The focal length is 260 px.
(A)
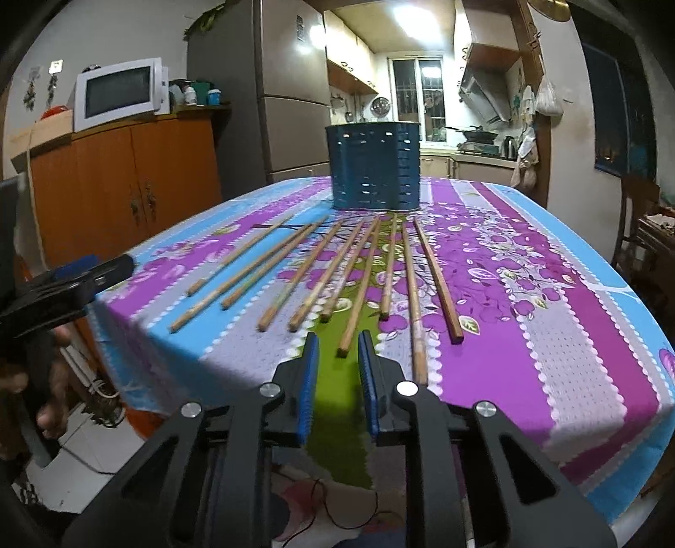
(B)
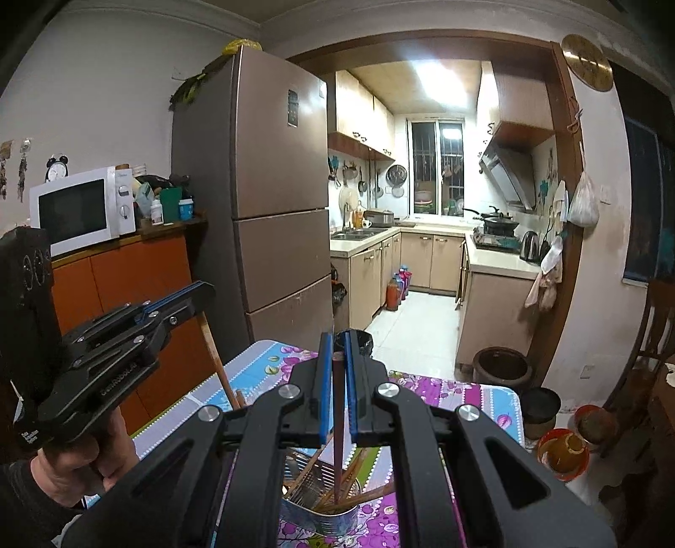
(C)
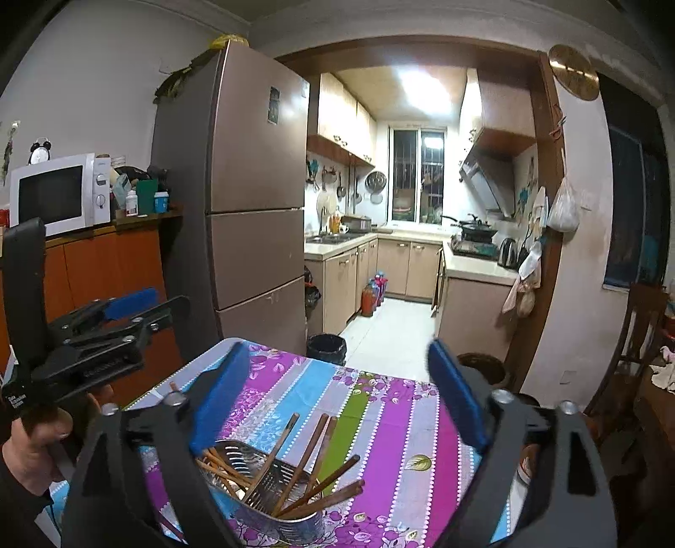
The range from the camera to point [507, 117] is 105.0 centimeters.
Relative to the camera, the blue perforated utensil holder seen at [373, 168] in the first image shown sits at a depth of 36.1 centimeters.
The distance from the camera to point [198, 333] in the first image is 16.3 centimeters.
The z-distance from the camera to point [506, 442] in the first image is 4.8 centimeters.
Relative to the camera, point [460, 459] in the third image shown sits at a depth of 34.2 centimeters.
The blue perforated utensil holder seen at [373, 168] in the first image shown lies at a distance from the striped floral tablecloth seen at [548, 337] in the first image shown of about 32.3 centimeters.
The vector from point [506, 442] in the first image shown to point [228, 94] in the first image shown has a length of 136.4 centimeters.
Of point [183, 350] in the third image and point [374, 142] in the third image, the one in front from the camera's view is point [183, 350] in the third image.
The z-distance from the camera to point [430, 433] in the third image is 41.4 centimeters.
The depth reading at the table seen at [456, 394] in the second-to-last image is 52.8 centimeters.
